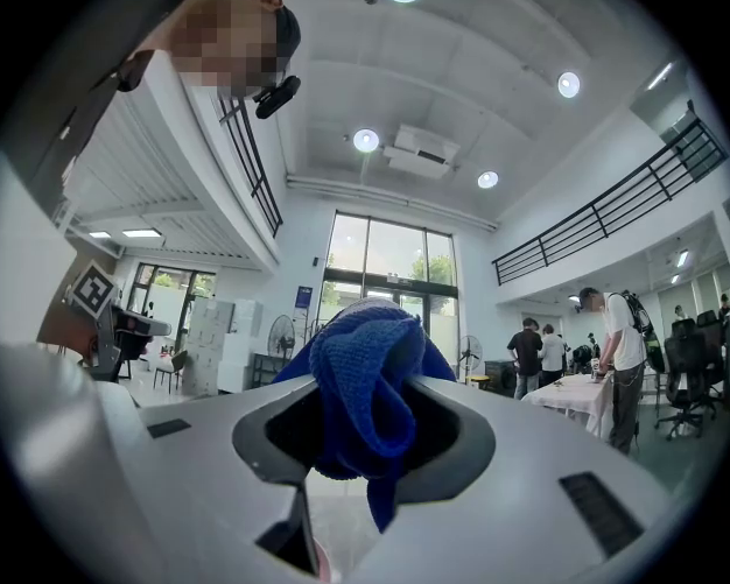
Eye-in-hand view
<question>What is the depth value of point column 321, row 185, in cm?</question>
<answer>380.8 cm</answer>
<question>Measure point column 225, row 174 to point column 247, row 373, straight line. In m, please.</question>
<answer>2.953 m</answer>
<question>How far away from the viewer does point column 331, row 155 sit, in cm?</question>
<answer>390.6 cm</answer>
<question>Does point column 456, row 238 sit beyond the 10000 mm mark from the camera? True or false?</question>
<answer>False</answer>
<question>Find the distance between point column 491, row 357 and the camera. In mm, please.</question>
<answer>3670 mm</answer>
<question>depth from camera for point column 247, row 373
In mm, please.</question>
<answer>2551 mm</answer>
